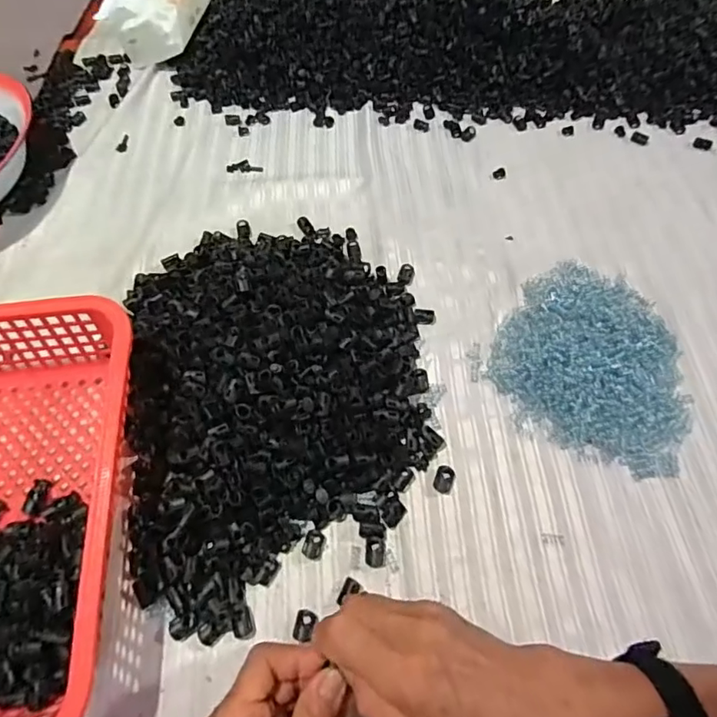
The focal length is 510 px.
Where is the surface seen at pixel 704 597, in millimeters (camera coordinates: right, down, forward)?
(256, 173, 413)

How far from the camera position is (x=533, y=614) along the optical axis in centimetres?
40.3

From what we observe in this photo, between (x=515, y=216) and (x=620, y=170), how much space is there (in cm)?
14.9

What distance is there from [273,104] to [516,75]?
1.054 feet

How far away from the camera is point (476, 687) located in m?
0.282

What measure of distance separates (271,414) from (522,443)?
21.5cm

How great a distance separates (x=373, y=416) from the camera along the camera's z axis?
1.447 ft

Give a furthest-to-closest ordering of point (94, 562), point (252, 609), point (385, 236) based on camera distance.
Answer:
point (385, 236) → point (252, 609) → point (94, 562)

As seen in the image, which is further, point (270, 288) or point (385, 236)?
point (385, 236)

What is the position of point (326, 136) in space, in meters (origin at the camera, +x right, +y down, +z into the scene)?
(-0.040, -0.285, 0.622)

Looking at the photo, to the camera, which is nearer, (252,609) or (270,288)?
(252,609)

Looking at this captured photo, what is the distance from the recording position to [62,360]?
1.523ft

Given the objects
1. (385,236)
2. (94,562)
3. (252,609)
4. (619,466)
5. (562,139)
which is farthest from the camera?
(562,139)

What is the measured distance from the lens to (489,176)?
1.923ft

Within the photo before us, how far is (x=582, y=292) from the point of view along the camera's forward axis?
50.9 centimetres

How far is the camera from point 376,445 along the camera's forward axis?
1.427ft

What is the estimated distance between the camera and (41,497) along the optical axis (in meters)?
0.427

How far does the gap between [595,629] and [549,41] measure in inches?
25.36

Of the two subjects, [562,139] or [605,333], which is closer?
[605,333]

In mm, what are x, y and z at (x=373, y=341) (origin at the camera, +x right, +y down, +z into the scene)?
(13, -18, 458)

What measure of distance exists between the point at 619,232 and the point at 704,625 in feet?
1.194

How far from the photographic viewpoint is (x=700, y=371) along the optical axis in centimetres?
48.7

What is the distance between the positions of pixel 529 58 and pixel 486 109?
89 mm
